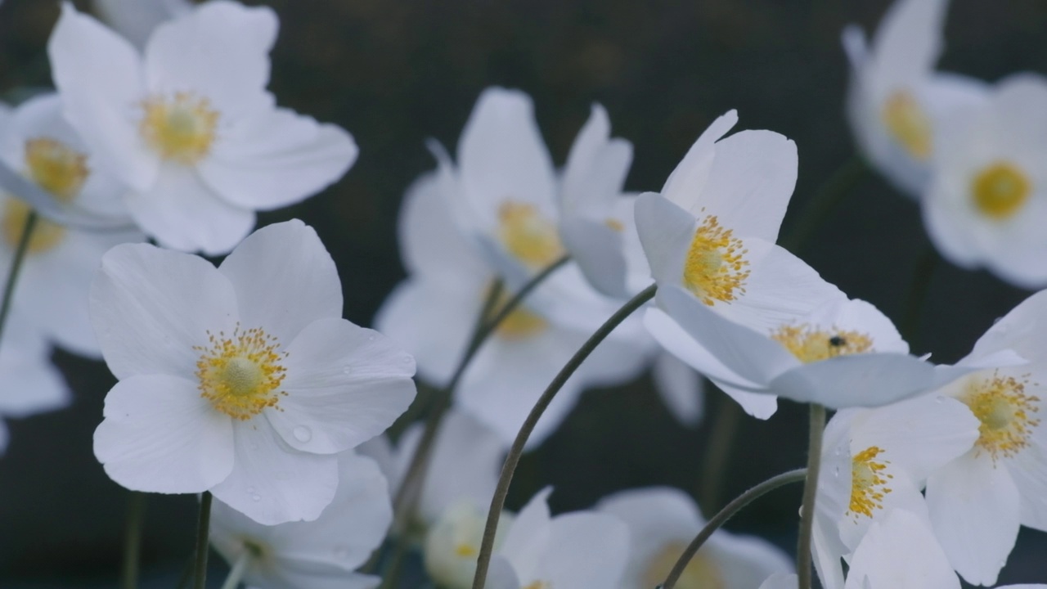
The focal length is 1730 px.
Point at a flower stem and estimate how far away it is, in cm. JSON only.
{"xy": [533, 420], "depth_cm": 29.1}
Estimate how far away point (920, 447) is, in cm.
31.4
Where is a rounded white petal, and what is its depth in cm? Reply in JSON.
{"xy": [157, 309], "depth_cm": 30.7}
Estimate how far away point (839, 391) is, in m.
0.28
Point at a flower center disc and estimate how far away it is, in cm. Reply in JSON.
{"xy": [241, 372], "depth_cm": 31.1}
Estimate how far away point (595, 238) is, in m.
0.39
